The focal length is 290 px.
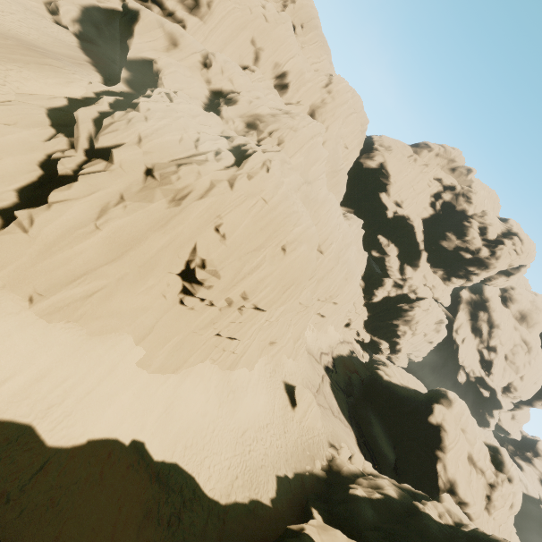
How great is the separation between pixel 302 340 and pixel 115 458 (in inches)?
924

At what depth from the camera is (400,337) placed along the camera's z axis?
5761 cm

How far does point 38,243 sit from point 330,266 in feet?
88.1

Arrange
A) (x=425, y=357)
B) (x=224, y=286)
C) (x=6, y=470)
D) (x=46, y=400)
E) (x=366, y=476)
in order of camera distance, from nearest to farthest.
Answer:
(x=6, y=470) < (x=46, y=400) < (x=224, y=286) < (x=366, y=476) < (x=425, y=357)

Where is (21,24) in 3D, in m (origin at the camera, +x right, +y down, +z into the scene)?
(-18.32, -18.12, 21.22)

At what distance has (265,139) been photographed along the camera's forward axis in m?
20.3

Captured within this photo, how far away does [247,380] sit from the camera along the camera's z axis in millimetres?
21346

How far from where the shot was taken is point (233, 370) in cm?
2009

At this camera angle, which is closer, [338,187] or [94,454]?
[94,454]

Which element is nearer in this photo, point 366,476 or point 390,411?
point 366,476

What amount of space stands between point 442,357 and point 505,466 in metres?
37.2

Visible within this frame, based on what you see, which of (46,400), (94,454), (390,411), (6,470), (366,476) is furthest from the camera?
(390,411)

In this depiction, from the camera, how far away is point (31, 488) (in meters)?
8.41

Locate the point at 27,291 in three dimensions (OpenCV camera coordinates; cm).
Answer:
(-857, 71, 1003)

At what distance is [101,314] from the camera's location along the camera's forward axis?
471 inches

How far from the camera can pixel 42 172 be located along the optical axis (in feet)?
42.1

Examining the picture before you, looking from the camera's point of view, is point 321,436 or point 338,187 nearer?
point 321,436

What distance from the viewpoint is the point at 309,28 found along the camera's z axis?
42.6 metres

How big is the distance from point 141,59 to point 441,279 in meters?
59.4

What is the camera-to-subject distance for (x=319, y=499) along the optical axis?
18.7 meters

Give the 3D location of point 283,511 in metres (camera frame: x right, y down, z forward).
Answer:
(0.77, 14.25, 16.81)

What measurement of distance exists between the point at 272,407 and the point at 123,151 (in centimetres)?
2077

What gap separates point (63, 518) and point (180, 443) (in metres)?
6.07
